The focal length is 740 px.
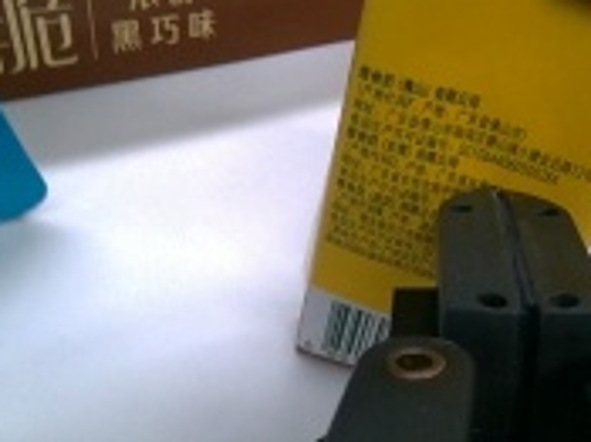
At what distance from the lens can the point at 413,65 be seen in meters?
0.089

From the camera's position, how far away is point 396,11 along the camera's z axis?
85mm

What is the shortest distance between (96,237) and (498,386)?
0.107 m

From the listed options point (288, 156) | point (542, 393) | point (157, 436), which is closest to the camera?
point (542, 393)

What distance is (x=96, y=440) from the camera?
13.4cm

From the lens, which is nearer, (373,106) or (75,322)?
(373,106)

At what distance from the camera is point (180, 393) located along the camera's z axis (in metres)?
0.141

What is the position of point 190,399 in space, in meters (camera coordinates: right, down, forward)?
(-0.018, 0.033, 0.140)

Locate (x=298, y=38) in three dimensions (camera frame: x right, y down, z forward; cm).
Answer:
(0.2, -4.9, 20.3)

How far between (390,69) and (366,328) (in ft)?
0.172

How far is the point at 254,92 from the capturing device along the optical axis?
7.66 inches

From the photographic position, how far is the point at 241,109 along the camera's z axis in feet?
0.626

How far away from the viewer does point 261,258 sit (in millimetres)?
162

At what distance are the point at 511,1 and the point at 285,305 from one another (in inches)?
3.51

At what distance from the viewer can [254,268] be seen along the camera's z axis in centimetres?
16.0

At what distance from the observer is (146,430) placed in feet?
0.445

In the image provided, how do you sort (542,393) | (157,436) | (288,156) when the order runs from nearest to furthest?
(542,393), (157,436), (288,156)

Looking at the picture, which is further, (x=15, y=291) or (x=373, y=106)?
(x=15, y=291)

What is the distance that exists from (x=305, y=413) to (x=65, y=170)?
0.077 metres

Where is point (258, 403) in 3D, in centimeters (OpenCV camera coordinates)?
(-0.6, 3.4, 14.0)

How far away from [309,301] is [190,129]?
75mm

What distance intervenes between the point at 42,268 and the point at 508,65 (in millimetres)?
107

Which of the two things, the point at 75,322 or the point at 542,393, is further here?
the point at 75,322
